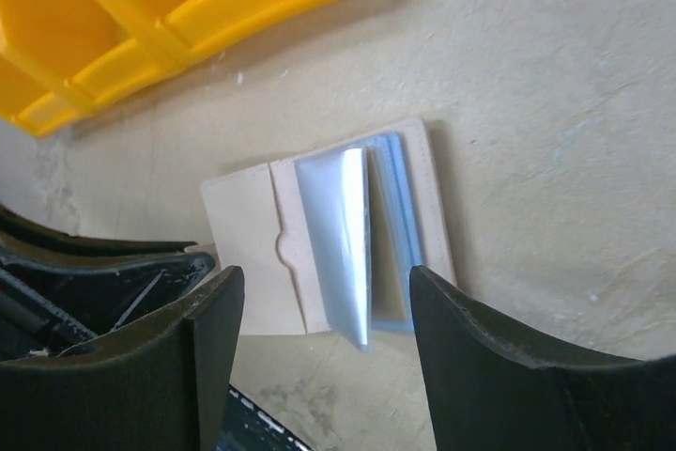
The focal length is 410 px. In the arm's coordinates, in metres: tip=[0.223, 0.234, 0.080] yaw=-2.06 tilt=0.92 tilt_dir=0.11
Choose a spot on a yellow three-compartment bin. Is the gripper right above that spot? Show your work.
Yellow three-compartment bin: at (53, 56)
Going straight down, the gripper lands at: (408, 242)
Error right in the picture ≈ -0.249 m
Error up in the picture ≈ 0.114 m
Picture right, in the arm's axes = (cos(yaw), sin(yaw)) = (cos(-2.06), sin(-2.06)) = (-0.470, -0.883)
Picture up, in the arm's axes = (-sin(yaw), cos(yaw)) = (0.883, -0.470)
Move = error right * picture right + error up * picture up = -0.249 * (-0.470, -0.883) + 0.114 * (0.883, -0.470) = (0.218, 0.166) m
Goal = tip + move = (0.223, 0.234) + (0.218, 0.166) = (0.441, 0.400) m
Length of the move = sqrt(0.218^2 + 0.166^2) = 0.274 m
Lined up (within 0.02 m)? 0.274 >= 0.02, so no
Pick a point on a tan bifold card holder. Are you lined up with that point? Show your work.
Tan bifold card holder: at (257, 197)
Going straight down, the gripper lands at: (408, 242)
Error right in the picture ≈ -0.096 m
Error up in the picture ≈ 0.018 m
Picture right, in the arm's axes = (cos(yaw), sin(yaw)) = (cos(-2.06), sin(-2.06)) = (-0.470, -0.883)
Picture up, in the arm's axes = (-sin(yaw), cos(yaw)) = (0.883, -0.470)
Move = error right * picture right + error up * picture up = -0.096 * (-0.470, -0.883) + 0.018 * (0.883, -0.470) = (0.061, 0.076) m
Goal = tip + move = (0.223, 0.234) + (0.061, 0.076) = (0.284, 0.310) m
Length of the move = sqrt(0.061^2 + 0.076^2) = 0.097 m
Lined up (within 0.02 m)? 0.097 >= 0.02, so no
